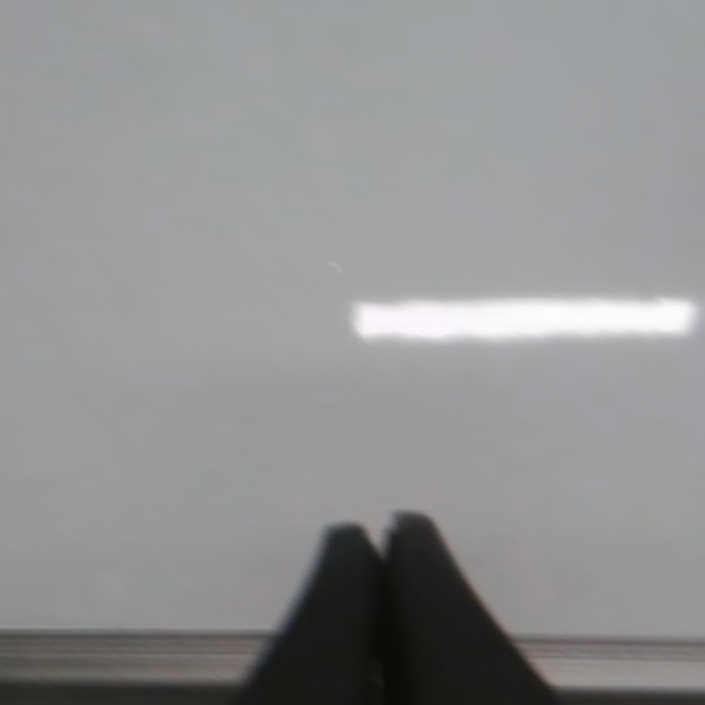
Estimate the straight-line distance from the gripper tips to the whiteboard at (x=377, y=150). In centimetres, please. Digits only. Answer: 26.4
